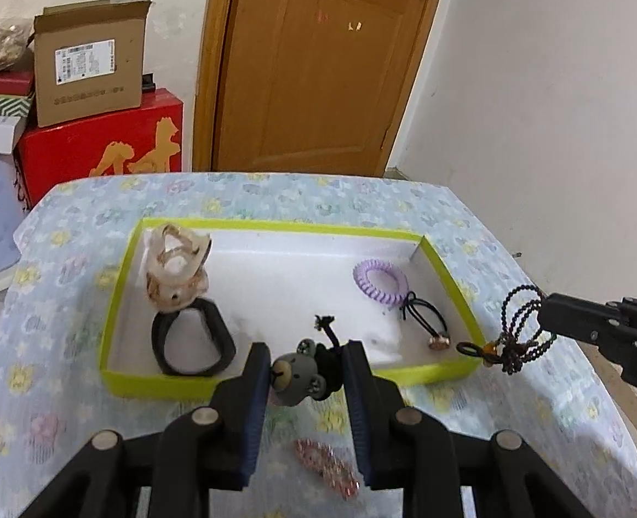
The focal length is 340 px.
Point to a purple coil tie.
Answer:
(381, 280)

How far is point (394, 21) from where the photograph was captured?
99.7cm

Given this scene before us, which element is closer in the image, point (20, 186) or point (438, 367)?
point (438, 367)

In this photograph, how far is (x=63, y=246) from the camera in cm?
25.6

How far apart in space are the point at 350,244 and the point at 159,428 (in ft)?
0.768

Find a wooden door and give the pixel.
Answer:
(315,42)

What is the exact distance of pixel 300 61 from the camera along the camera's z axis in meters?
0.912

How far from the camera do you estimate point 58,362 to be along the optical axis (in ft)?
0.581

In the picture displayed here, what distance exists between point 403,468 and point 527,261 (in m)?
1.314

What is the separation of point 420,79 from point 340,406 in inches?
57.66

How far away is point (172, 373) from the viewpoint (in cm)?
19.0

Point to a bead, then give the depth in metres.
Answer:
(514, 354), 0.174 metres

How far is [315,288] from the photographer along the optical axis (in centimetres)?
29.3

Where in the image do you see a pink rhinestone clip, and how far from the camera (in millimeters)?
[329,467], 177 millimeters

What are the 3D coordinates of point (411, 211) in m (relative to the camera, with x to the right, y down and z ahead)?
(0.126, -0.065, 0.443)

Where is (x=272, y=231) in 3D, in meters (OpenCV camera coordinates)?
(-0.041, -0.025, 0.301)

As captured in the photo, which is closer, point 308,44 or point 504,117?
point 308,44

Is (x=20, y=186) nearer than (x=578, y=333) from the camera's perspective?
No

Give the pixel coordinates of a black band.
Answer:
(189,341)

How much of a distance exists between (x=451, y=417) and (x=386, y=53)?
126.1 cm

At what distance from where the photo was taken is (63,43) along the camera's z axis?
403mm

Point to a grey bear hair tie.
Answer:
(296, 376)

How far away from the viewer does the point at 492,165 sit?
1.157 meters
